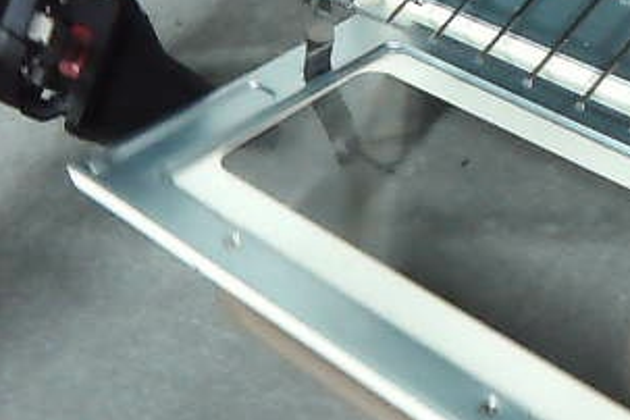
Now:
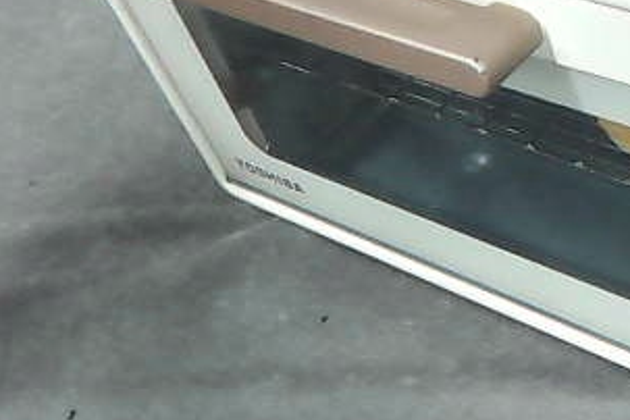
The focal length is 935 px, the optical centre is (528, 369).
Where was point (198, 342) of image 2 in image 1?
[338, 184]
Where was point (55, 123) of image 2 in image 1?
out of view
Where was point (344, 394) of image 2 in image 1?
[483, 242]
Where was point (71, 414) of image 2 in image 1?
hidden
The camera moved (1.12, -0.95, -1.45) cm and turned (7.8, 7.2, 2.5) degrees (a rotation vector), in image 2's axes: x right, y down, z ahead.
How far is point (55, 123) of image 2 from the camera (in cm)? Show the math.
Match in image 1: out of view, so can't triangulate
Depth ≈ 58.4 cm
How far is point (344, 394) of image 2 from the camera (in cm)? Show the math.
Match in image 1: (483, 242)
Lens distortion: small
Corrected for the turn = (483, 242) rotated by (-7.8, -7.2, -2.5) degrees = (362, 374)
Shift in y = 374 − 394 = -20 px
Pixels from centre = 374 − 369 = 5 px
Depth = (focal length × move down − pixels from centre × move ahead) ÷ shift = (935 × (-0.95) − 5 × (-1.45)) ÷ (-20) = (-888.25 − (-7.25)) ÷ (-20) = -881 ÷ (-20) = 44.0 cm
